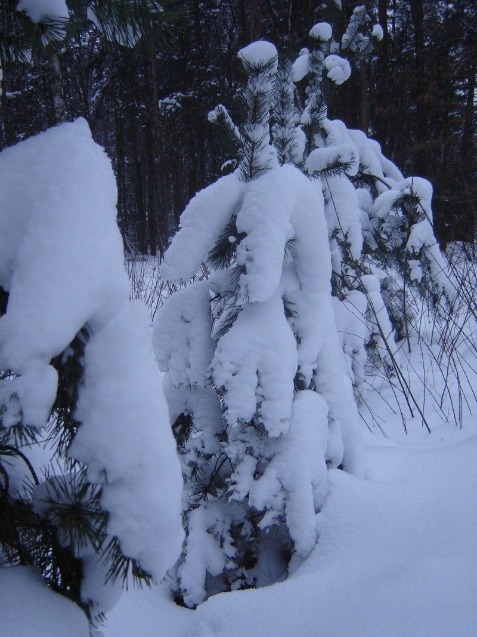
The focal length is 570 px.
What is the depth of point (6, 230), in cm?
97.6
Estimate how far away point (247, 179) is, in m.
1.77
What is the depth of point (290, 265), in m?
1.84
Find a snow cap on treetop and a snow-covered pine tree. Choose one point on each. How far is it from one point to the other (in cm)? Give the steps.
Snow cap on treetop: at (259, 55), depth ≈ 170.3 cm
Snow-covered pine tree: at (253, 362), depth ≈ 166.3 cm
Difference in the image plane ≈ 92.3 cm
Depth difference = 170.3 - 166.3 = 4.0 cm
Distance = √(difference in the image plane² + depth difference²) = √(92.3² + 4.0²) = 92.4 cm
